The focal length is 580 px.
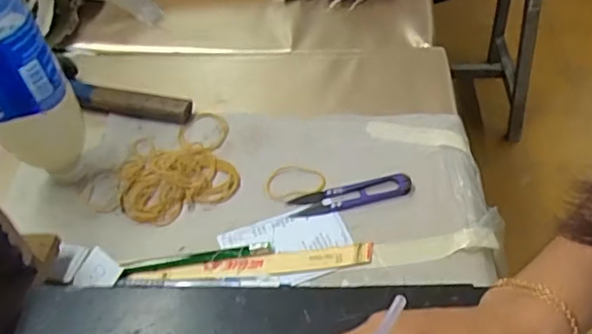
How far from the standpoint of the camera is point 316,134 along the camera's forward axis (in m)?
0.52

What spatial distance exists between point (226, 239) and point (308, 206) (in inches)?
2.74

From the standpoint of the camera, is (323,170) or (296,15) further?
(296,15)

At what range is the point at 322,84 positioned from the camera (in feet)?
1.91

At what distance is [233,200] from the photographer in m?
0.48

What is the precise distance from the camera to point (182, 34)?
64.0 centimetres

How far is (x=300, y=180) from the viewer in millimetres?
485

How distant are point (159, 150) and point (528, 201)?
3.809 feet

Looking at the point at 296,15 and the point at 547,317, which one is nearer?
the point at 547,317

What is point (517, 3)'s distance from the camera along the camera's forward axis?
1.52 m

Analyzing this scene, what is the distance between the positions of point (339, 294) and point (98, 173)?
248mm

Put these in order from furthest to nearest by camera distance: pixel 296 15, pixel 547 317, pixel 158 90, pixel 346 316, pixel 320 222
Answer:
pixel 296 15 → pixel 158 90 → pixel 320 222 → pixel 346 316 → pixel 547 317

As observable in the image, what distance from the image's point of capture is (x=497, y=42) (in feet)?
5.16

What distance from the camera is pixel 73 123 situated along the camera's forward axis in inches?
18.31

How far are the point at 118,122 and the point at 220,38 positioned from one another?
16.3cm

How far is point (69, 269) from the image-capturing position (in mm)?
435

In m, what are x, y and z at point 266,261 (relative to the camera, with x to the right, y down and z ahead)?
(-0.022, 0.071, 0.435)

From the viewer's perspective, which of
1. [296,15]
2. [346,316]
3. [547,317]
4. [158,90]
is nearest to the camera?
[547,317]

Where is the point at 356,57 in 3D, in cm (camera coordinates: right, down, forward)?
(6.3, -11.3, 59.9)

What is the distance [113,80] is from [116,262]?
0.692ft

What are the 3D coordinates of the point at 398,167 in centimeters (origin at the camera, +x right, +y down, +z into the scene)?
(8.7, 0.1, 48.9)

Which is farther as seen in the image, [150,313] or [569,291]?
[150,313]

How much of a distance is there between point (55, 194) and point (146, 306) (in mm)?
172
